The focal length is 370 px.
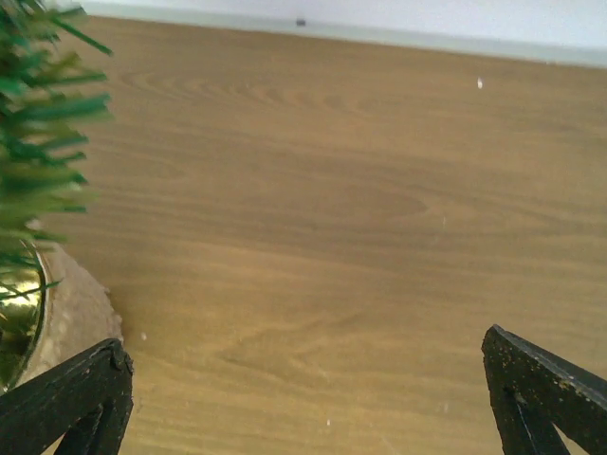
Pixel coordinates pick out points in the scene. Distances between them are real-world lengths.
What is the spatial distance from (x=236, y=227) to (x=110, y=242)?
76 mm

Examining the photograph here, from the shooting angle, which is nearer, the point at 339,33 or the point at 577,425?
the point at 577,425

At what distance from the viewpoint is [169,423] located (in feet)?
0.600

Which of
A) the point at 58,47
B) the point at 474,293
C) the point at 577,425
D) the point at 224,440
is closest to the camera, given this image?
the point at 577,425

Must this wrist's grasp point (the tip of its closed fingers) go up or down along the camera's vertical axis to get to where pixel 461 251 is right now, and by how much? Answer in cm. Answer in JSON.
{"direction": "up", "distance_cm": 2.0}

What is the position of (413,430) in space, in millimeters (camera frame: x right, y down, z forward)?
(53, 99, 181)

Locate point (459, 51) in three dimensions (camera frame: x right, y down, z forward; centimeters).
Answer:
(11.8, -13.6, 28.2)

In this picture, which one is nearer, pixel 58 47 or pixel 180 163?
pixel 180 163

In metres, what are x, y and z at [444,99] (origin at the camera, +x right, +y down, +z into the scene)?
(0.099, -0.092, 0.262)

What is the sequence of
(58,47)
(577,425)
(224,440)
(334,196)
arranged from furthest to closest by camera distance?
1. (58,47)
2. (334,196)
3. (224,440)
4. (577,425)

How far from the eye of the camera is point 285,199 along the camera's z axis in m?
0.231

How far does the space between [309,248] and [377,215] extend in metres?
0.046

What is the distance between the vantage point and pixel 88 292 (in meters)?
0.169

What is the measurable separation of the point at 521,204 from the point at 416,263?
79 millimetres

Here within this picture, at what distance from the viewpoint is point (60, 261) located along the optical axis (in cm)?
15.2

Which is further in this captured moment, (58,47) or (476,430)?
(58,47)

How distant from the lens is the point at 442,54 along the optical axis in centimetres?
27.9

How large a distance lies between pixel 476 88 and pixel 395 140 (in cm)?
7.8

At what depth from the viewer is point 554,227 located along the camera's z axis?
222 millimetres

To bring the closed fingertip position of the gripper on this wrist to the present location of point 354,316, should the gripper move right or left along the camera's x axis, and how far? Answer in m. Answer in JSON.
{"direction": "right", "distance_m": 0.026}

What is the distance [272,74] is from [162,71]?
83mm

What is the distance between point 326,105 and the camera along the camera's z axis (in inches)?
10.26

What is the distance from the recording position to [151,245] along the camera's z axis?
0.722 feet

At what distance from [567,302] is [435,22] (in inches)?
9.22

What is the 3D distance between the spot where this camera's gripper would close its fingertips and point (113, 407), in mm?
47

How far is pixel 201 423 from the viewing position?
18.3 cm

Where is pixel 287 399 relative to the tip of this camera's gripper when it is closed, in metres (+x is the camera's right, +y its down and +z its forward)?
(-0.009, 0.053, 0.091)
